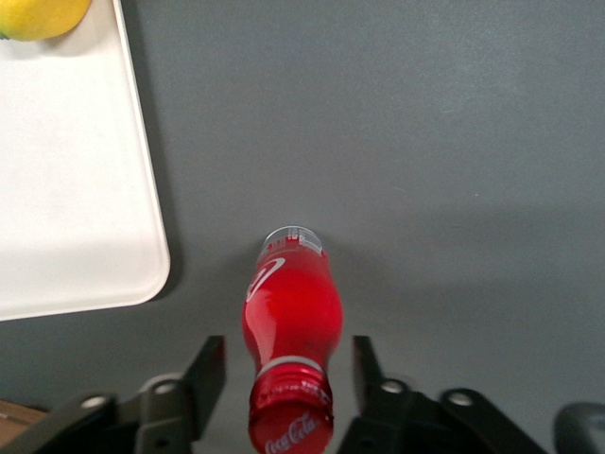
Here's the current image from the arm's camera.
The surface at 382,229 and the surface at 329,199 are 1.9 in apart.
The surface at 352,14 and the surface at 195,410 are 10.2 in apart.
The surface at 95,77 and the surface at 356,369 are 10.0 in apart.
In camera coordinates, the surface at 351,191 has a depth of 10.9 in.
